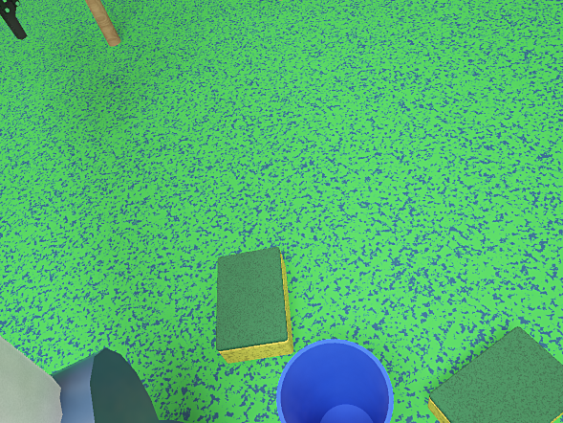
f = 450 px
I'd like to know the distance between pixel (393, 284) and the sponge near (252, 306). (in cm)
Roughly 15.3 cm.
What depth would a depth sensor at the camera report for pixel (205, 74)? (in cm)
Roughly 82.8 cm.
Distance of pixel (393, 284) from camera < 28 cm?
No.
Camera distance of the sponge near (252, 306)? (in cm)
Roughly 46.0 cm.
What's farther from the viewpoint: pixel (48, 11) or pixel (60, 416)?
Pixel (48, 11).
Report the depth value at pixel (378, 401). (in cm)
Roughly 35.9 cm.
